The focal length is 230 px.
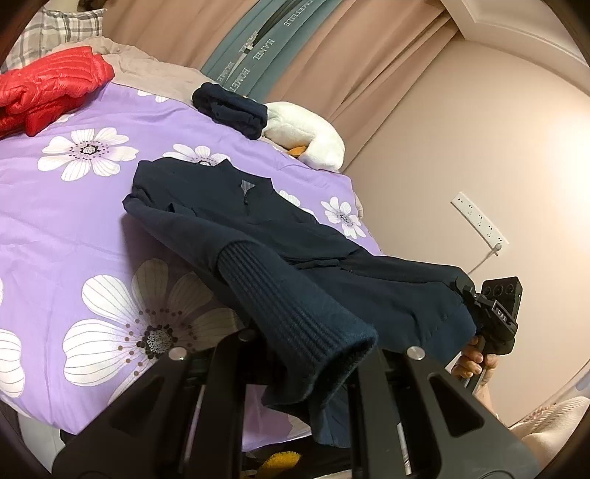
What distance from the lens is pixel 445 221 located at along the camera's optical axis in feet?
3.512

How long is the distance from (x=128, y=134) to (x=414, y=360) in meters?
0.718

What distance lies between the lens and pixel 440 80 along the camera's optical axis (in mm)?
1217

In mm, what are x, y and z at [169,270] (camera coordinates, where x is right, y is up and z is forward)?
(-186, -55, 294)

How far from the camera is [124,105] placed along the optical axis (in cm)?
49.3

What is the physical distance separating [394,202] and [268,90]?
1.137 meters

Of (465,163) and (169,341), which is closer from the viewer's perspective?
(169,341)

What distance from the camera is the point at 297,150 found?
0.969 metres

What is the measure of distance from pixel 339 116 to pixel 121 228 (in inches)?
63.86

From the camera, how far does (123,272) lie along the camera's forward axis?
244 millimetres

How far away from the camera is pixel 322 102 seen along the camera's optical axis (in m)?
1.433

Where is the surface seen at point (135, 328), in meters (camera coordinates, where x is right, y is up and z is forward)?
(-0.194, -0.115, 0.206)

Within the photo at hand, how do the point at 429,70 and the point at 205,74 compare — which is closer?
the point at 205,74

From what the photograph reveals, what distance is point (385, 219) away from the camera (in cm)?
142.7

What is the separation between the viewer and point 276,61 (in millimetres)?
1147

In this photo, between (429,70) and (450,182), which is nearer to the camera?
(450,182)

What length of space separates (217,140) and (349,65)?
1201 millimetres
